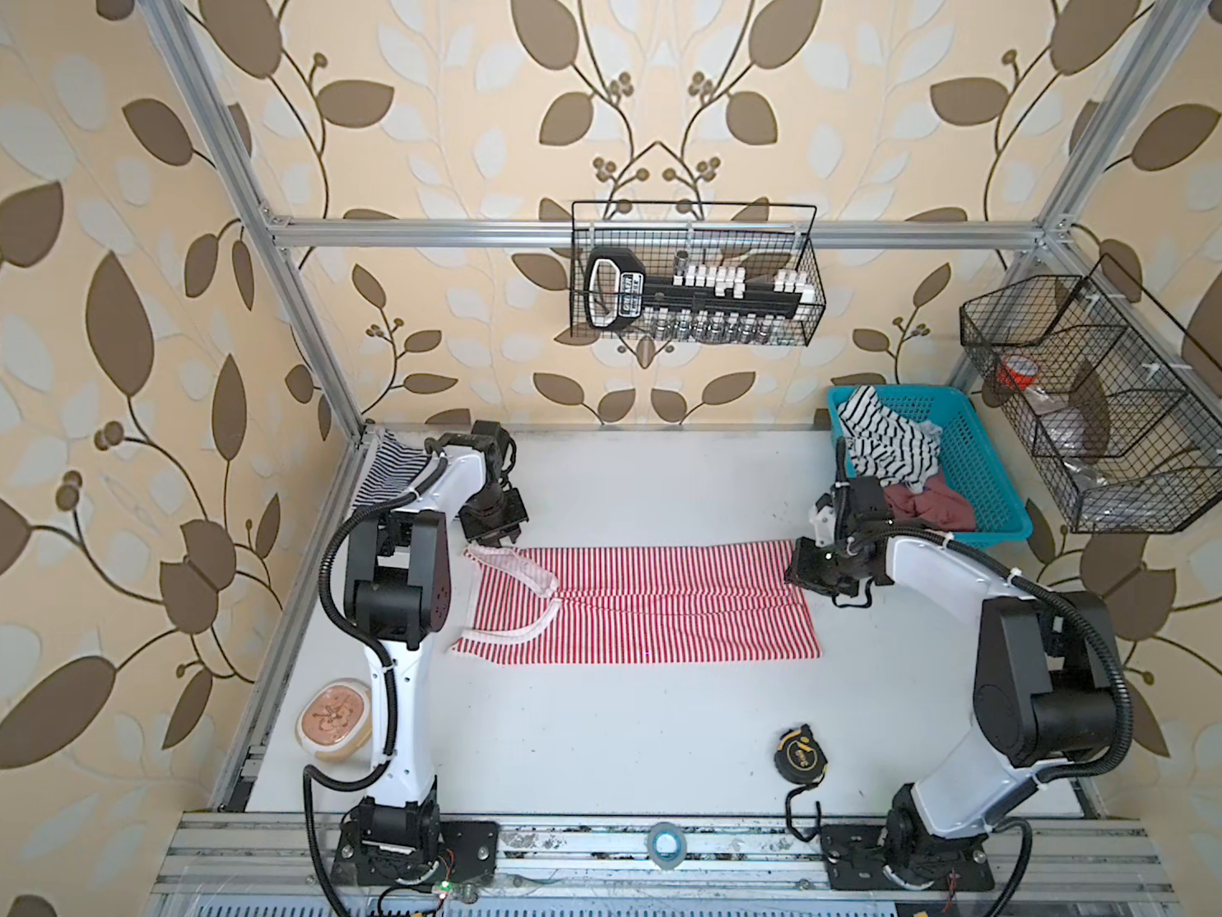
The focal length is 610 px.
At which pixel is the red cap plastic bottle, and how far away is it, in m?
(1056, 414), 0.715 m
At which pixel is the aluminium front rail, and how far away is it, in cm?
(199, 855), 76.8 cm
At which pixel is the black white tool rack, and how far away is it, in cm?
(692, 301), 85.7 cm
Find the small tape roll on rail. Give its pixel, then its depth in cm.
(667, 844), 76.5 cm
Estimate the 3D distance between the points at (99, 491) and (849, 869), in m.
0.969
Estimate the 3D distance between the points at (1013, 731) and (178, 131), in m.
1.141
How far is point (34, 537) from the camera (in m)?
0.580
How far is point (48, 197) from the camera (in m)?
0.604
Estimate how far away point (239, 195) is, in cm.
87.4
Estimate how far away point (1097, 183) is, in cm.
85.5
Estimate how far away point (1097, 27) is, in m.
0.748
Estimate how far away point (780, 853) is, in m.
0.764
